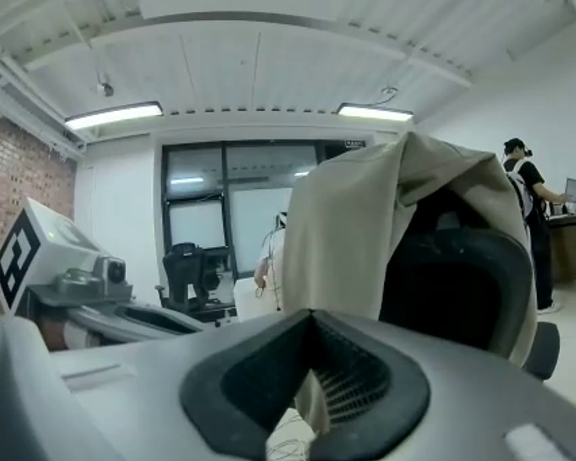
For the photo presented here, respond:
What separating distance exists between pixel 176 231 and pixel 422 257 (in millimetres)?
3111

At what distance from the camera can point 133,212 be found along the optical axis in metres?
2.39

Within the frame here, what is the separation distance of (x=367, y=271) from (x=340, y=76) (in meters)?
2.66

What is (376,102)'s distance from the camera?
251.6cm

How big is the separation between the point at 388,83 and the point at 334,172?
2.84 metres

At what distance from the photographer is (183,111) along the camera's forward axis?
2.40m

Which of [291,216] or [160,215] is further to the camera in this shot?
[160,215]

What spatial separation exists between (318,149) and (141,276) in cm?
319.6

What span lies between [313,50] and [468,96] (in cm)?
223.7

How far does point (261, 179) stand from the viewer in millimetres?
3047

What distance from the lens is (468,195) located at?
0.20 m

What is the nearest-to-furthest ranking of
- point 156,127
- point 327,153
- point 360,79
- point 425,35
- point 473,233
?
point 473,233 < point 425,35 < point 360,79 < point 156,127 < point 327,153

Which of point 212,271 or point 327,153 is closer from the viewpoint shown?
point 212,271

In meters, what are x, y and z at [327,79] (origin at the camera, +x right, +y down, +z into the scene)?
(0.447, -1.834, 2.059)

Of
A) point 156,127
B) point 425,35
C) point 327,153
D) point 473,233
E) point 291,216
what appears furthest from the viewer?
point 327,153

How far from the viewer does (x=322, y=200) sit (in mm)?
275

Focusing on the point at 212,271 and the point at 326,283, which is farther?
the point at 212,271

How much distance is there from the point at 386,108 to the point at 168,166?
3.17 metres

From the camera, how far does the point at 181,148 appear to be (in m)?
2.85

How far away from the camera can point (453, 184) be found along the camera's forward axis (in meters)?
0.21

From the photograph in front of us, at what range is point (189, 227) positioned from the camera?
9.271ft

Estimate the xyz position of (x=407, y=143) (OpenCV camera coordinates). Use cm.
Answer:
(13.2, -9.6, 19.1)

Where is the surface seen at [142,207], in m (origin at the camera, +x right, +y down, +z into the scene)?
(-1.909, -0.267, 2.417)
